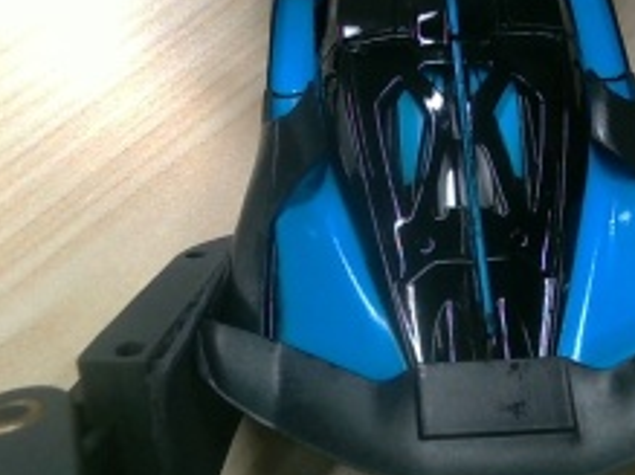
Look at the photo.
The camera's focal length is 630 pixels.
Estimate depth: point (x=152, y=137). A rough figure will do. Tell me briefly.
About 13 centimetres from the camera.
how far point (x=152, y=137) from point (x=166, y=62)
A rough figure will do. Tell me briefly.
Around 2 centimetres.
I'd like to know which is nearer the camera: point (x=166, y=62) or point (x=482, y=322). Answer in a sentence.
It's point (x=482, y=322).
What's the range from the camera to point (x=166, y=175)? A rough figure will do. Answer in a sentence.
Point (x=166, y=175) sits about 13 centimetres away.
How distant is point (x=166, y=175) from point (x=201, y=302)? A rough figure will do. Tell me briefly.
About 6 centimetres.
